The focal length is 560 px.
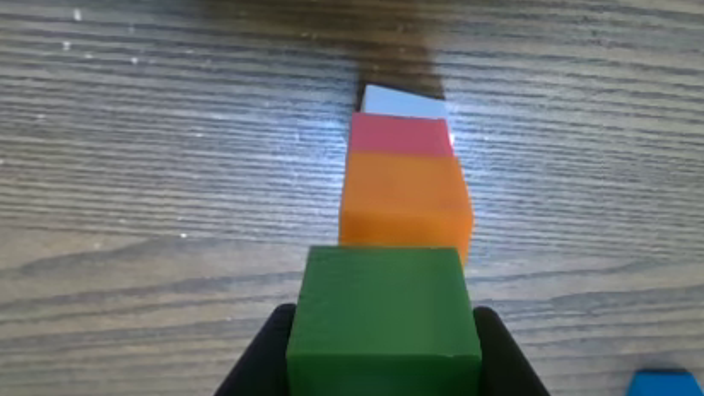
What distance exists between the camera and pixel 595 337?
223 mm

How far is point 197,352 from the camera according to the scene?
0.770ft

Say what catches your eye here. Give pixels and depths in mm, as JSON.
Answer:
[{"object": "red cube", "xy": [404, 137], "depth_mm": 136}, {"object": "orange cube", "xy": [405, 202], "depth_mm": 110}, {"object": "green cube", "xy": [383, 349], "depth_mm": 80}]

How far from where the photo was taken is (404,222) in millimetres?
107

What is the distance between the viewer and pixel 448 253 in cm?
9.6

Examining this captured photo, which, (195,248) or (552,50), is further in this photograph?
(195,248)

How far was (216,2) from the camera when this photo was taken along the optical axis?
16.2 centimetres

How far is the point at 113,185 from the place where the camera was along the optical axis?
7.68 inches

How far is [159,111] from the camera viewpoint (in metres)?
0.18

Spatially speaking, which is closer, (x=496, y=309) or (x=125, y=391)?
(x=496, y=309)

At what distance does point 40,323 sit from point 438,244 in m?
0.19

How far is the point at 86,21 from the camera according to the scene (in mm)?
167

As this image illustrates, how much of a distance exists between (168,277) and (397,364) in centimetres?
15.5

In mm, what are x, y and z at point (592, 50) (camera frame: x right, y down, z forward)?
(73, -45, 164)

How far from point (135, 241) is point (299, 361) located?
0.478 ft

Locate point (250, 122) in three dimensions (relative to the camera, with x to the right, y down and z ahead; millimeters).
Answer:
(-32, -25, 181)

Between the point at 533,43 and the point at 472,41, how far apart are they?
1.9 centimetres

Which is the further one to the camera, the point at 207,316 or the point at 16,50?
the point at 207,316
